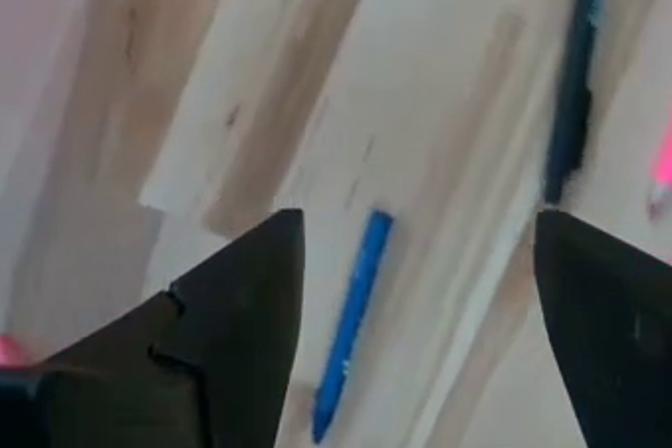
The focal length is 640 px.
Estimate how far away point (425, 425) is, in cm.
24.2
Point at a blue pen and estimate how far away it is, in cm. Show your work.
Location: (379, 221)
Opposite edges: (315, 438), (382, 212)
Span in the image = sqrt((382 - 315)^2 + (438 - 212)^2) = 236 px
Actual span: about 8.9 cm
Depth = focal length * actual span / span in the image = 640 * 8.9 / 236 = 24.1 cm
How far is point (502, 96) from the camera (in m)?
0.23
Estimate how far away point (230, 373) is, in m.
0.06
